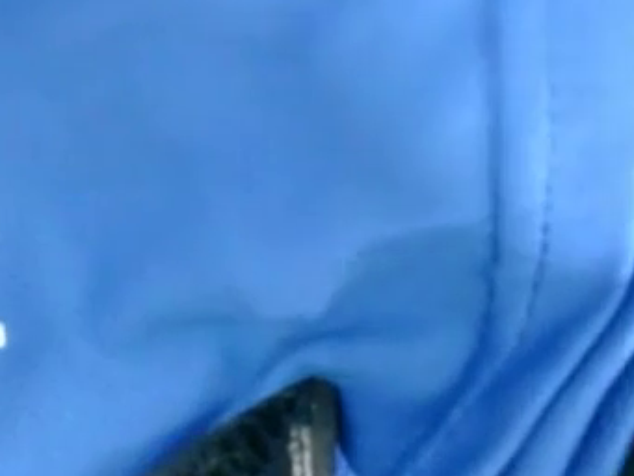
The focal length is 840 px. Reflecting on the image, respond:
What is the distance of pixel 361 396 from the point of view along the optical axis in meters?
0.12

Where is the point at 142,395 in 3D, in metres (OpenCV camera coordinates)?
(-0.027, 0.024, 0.130)

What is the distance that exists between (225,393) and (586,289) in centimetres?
5.6

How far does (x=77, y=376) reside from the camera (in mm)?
130

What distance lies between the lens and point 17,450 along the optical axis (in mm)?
130

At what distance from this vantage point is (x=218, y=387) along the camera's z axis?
0.13m

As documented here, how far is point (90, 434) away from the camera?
0.13 metres

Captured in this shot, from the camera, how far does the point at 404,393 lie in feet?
0.40

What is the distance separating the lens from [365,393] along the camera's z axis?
0.12m

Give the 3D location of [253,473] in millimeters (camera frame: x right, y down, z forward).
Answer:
(-8, 30, 106)

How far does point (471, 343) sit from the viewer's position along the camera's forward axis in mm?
120

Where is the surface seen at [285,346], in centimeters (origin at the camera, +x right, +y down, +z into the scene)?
(-0.5, 1.7, 12.8)

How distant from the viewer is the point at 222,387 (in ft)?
0.42
